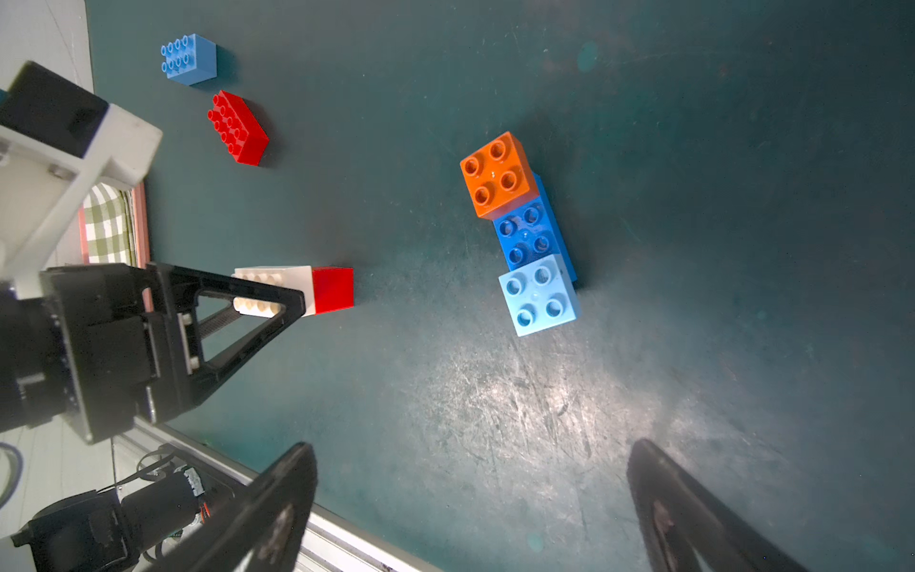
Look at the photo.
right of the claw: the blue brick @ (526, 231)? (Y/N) Y
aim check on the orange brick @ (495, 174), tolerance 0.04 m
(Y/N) N
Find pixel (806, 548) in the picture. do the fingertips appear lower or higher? higher
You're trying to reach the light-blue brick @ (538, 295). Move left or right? right
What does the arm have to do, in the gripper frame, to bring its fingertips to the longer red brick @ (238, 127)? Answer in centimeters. left by 21.9 cm, up by 7.4 cm, forward by 27.6 cm
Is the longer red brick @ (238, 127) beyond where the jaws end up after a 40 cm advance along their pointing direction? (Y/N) N
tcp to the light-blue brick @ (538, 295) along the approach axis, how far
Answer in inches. 3.2 in
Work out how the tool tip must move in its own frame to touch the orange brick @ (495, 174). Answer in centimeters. right by 1.8 cm, up by 6.0 cm, forward by 11.5 cm
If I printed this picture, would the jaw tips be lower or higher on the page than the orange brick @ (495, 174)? lower
